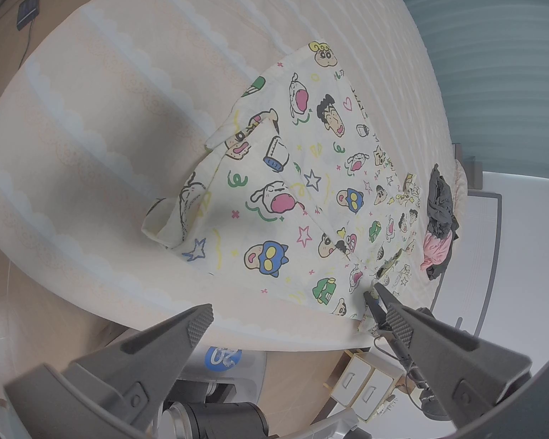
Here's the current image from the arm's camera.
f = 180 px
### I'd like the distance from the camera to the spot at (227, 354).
38.4 cm

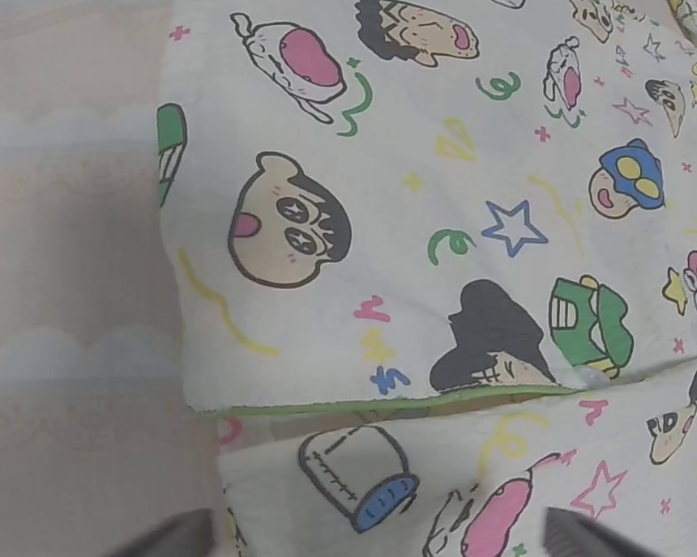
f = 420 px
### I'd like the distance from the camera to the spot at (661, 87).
22.7 cm

